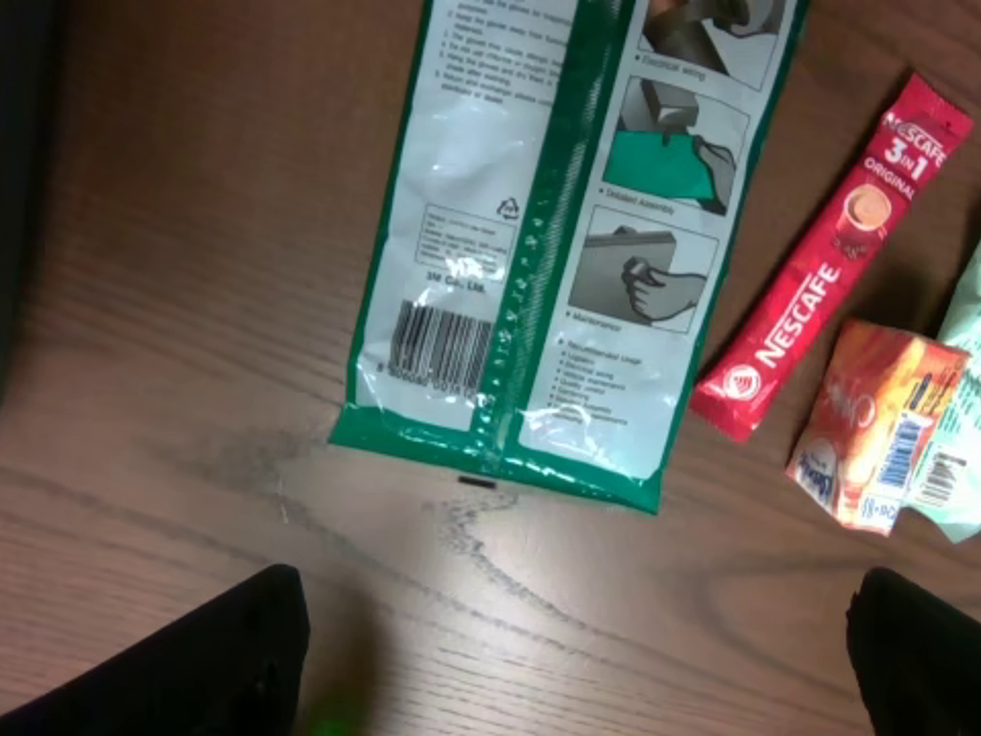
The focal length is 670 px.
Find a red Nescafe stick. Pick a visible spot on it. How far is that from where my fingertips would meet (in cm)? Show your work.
Where the fingertips would meet: pixel (567, 603), depth ~ 9.5 cm
Red Nescafe stick: pixel (924, 129), depth ~ 25.5 cm
Ahead = object depth - fingertip depth = 25.5 - 9.5 = 16.0 cm
Right of the fingertips ~ 13.7 cm
Down from the fingertips ~ -12.6 cm
Straight-line distance = sqrt(ahead**2 + right**2 + down**2) = sqrt(16.0**2 + 13.7**2 + (-12.6)**2) = 24.5 cm
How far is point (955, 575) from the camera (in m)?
0.311
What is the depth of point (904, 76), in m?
0.259
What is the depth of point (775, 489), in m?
0.296
